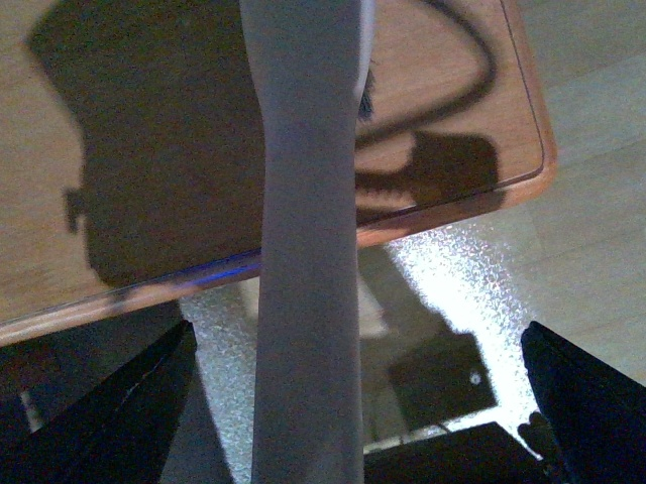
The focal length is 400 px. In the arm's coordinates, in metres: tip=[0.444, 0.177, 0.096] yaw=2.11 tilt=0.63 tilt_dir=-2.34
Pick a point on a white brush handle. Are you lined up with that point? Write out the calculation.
White brush handle: at (305, 253)
Spot straight below the gripper: (354, 336)
Offset right in the picture ≈ -0.012 m
Offset up in the picture ≈ 0.021 m
Picture right, in the arm's axes = (cos(yaw), sin(yaw)) = (cos(2.11), sin(2.11)) = (-0.513, 0.858)
Picture up, in the arm's axes = (-sin(yaw), cos(yaw)) = (-0.858, -0.513)
Move = offset right * picture right + offset up * picture up = -0.012 * (-0.513, 0.858) + 0.021 * (-0.858, -0.513) = (-0.012, -0.021) m
Goal = tip + move = (0.444, 0.177) + (-0.012, -0.021) = (0.432, 0.156) m
Distance to move = sqrt((-0.012)^2 + (-0.021)^2) = 0.024 m
Lined up (within 0.02 m)? 0.024 >= 0.02, so no
